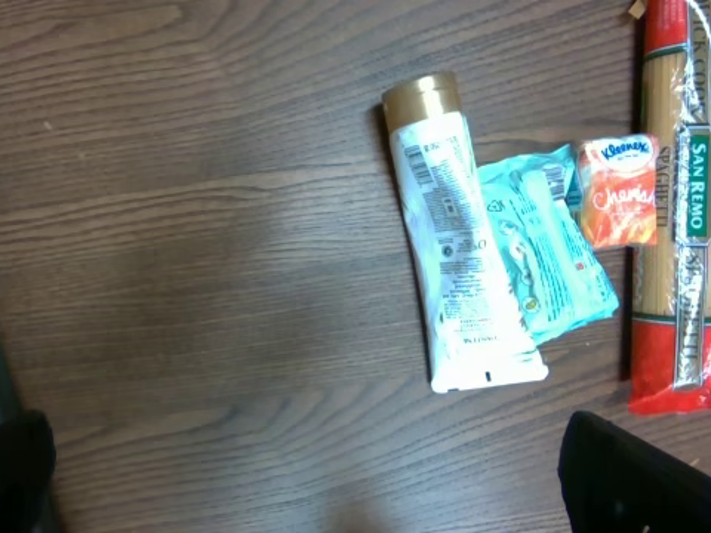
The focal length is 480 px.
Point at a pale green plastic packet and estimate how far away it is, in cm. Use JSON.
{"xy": [565, 290], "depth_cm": 31.7}
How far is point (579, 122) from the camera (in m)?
0.340
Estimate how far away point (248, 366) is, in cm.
34.8
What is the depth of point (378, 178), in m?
0.340
